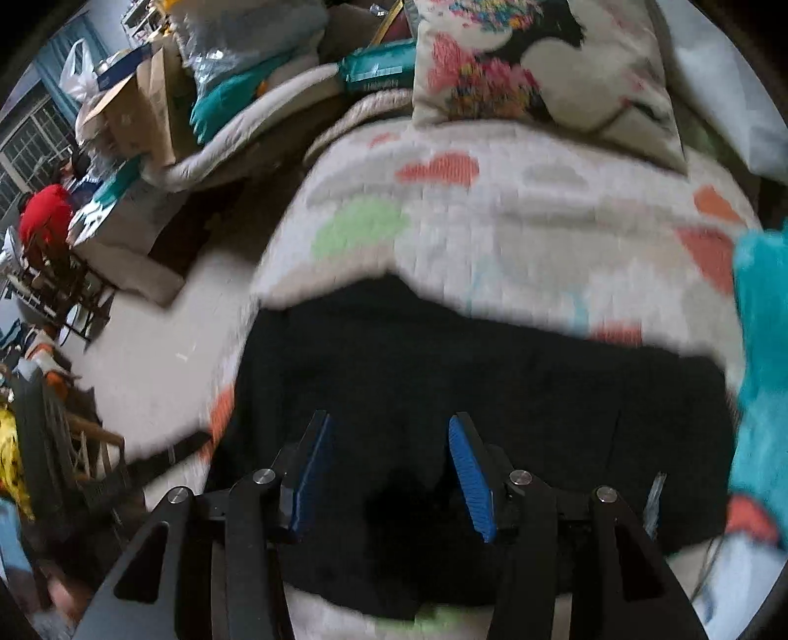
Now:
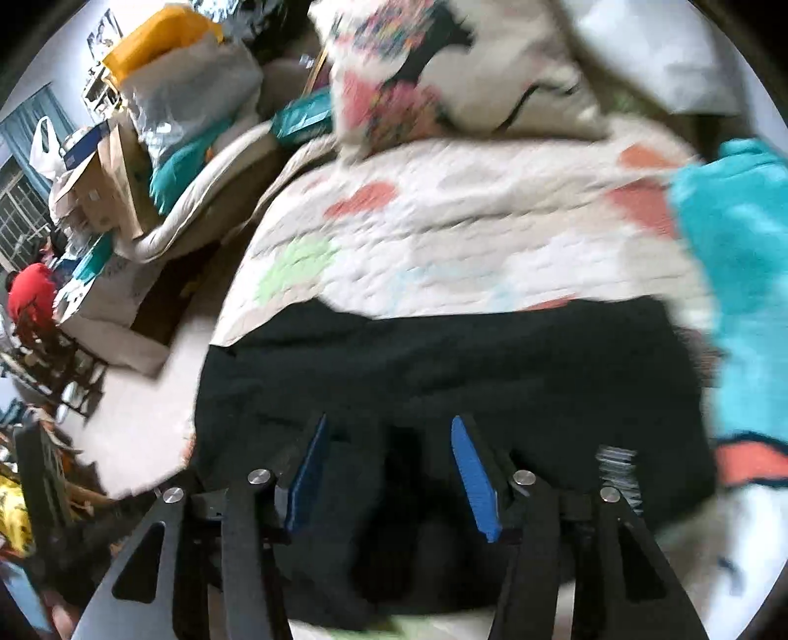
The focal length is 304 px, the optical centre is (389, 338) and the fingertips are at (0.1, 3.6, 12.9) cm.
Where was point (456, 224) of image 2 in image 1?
[540, 221]
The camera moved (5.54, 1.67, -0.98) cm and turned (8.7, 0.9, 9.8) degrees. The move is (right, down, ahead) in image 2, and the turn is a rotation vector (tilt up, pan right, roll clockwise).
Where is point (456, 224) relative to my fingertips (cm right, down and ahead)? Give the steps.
Match in image 1: (540, 221)
Lens distortion: too large to triangulate
Estimated depth: about 27.1 cm
Right of the camera: about 6.4 cm
Down from the camera: about -10.9 cm
From the fingertips = (right, down, depth) - fingertips = (6.4, -10.9, 27.1) - (0.1, 3.6, 12.9) = (6.3, -14.5, 14.2) cm
Between the fingers? no
